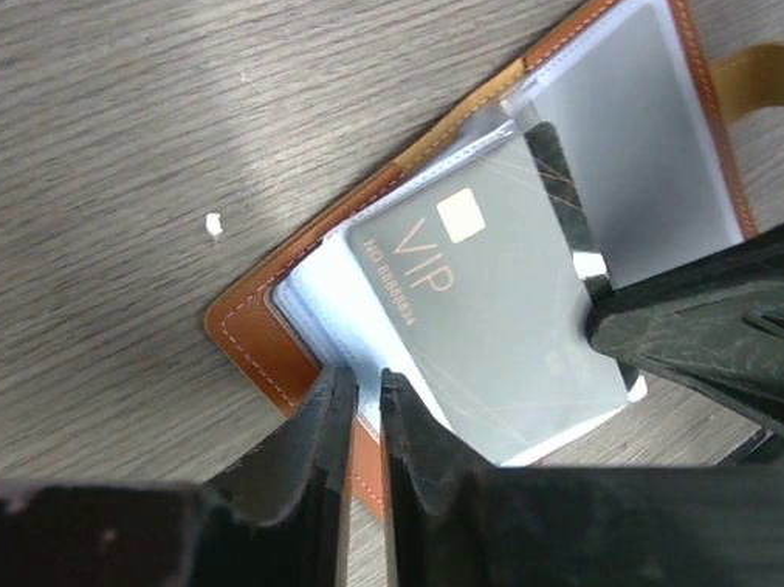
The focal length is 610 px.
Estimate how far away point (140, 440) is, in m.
0.135
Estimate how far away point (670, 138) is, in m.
0.178
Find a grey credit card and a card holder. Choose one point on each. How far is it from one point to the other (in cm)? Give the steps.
Grey credit card: pixel (471, 265), depth ≈ 14.6 cm
Card holder: pixel (777, 73), depth ≈ 17.3 cm
Gap across the image ≈ 10.9 cm
Depth gap = 17.3 - 14.6 = 2.7 cm
Total distance = √(gap across the image² + depth gap²) = √(10.9² + 2.7²) = 11.2 cm
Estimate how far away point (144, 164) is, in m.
0.118
